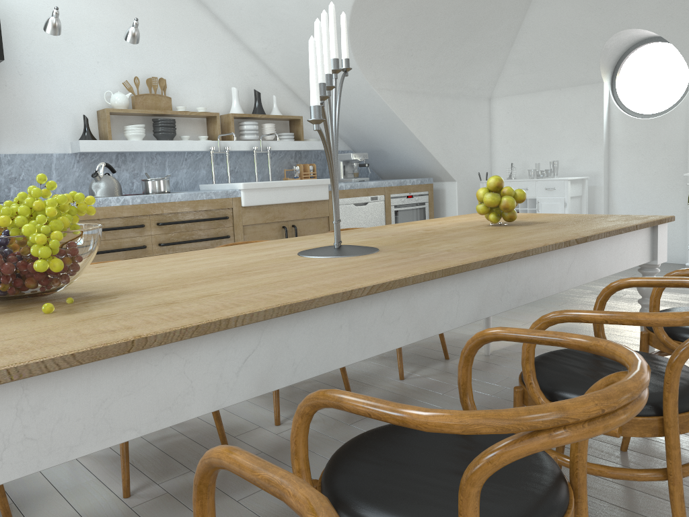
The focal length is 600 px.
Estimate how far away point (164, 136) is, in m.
5.407
